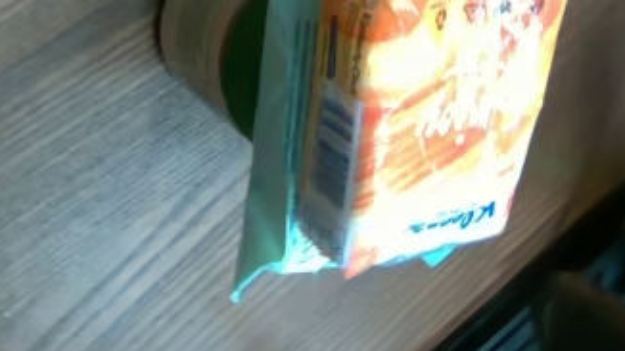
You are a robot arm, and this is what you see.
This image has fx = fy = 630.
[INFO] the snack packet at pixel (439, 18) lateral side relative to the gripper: right
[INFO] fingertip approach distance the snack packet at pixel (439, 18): 5.3 centimeters
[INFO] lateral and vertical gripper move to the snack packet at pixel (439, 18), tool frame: 4.6 centimeters to the right, 2.8 centimeters up
